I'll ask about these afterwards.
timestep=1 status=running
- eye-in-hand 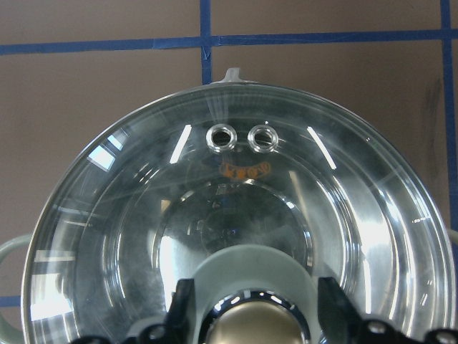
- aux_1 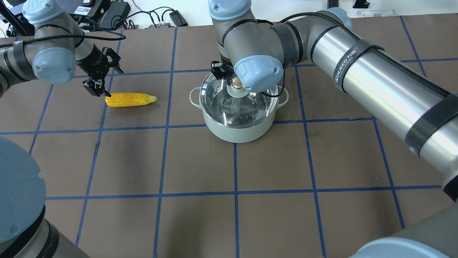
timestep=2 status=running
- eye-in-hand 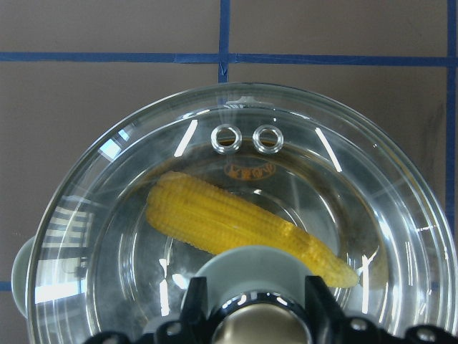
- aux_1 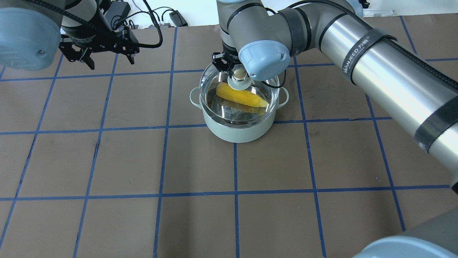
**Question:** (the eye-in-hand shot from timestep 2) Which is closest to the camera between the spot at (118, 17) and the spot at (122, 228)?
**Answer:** spot at (122, 228)

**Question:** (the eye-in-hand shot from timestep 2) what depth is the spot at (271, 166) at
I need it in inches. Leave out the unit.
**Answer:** 9.7

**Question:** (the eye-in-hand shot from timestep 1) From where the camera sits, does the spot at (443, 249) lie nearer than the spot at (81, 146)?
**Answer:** Yes.

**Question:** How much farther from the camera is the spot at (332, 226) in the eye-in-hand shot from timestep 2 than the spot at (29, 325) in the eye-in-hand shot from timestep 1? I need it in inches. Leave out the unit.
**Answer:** 3.1

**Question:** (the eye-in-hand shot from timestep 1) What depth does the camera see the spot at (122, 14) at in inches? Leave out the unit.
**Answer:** 12.6

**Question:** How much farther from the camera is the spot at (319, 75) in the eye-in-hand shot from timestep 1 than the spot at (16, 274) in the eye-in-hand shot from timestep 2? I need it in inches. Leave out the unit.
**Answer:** 4.1

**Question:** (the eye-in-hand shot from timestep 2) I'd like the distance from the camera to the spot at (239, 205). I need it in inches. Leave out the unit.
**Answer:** 10.0

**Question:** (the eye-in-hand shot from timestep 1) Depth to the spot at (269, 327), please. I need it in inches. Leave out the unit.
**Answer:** 5.2

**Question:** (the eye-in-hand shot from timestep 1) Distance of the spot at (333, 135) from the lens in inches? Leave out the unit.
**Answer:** 7.8

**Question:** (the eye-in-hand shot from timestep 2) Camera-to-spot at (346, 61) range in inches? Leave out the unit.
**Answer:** 13.7

